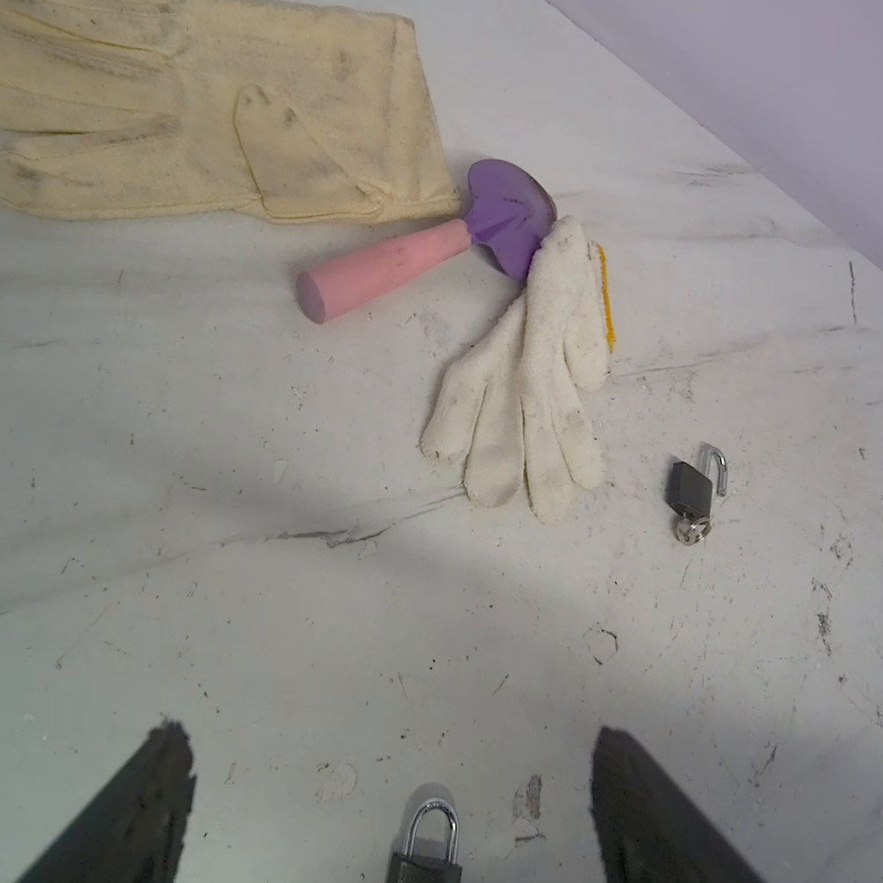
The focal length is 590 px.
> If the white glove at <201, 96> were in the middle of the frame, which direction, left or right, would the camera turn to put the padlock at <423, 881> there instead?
Right.
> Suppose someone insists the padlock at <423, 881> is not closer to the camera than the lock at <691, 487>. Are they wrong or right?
Wrong.
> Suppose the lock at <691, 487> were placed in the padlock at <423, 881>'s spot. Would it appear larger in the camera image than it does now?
Yes.
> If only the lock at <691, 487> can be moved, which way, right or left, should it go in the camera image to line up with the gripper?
Left.
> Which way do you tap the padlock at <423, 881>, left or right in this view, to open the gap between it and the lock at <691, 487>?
Left.
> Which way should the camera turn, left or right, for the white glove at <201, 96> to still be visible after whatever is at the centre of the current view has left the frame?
Left.
